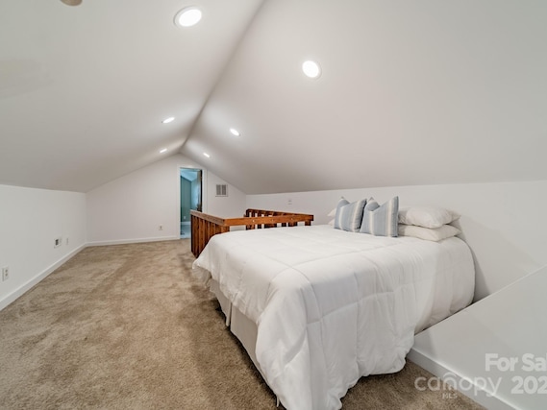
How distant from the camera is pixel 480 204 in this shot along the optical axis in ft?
6.33

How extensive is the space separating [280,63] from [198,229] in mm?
2837

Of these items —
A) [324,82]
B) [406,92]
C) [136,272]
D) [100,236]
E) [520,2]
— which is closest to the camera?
[520,2]

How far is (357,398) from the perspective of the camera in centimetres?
117

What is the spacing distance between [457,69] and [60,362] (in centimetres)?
299

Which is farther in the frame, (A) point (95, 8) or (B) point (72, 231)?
(B) point (72, 231)

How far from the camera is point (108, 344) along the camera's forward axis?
5.32 feet

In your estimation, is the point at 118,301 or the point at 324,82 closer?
the point at 324,82

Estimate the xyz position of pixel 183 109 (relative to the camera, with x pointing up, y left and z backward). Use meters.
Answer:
(1.25, 1.18, -3.03)

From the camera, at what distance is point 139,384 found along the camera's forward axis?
127 centimetres

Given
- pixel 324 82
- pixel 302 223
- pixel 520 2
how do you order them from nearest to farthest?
pixel 520 2 → pixel 324 82 → pixel 302 223

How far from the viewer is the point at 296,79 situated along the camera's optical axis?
2049 mm

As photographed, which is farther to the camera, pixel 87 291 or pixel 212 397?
pixel 87 291

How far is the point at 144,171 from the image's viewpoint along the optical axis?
559 centimetres

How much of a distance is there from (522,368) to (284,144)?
111 inches

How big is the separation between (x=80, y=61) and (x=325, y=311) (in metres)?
1.92

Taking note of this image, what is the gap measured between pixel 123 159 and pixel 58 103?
101 inches

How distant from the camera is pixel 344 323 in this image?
3.70 ft

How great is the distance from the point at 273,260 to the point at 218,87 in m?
2.39

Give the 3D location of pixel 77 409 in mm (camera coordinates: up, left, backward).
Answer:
(-981, 938, -1113)

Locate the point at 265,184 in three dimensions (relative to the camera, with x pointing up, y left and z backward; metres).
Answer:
(0.44, 0.16, -4.97)

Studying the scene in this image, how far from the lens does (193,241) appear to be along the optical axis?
4239 mm

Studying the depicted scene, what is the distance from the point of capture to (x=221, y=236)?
210 centimetres
